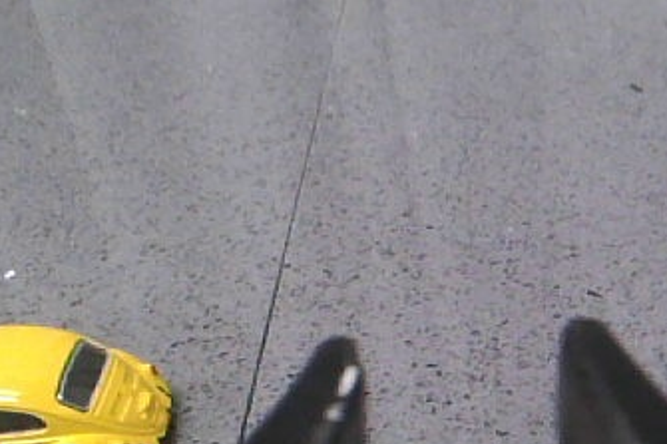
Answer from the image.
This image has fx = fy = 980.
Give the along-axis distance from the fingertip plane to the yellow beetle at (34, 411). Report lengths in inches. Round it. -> About 6 inches
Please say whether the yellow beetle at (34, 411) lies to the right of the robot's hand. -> Nope
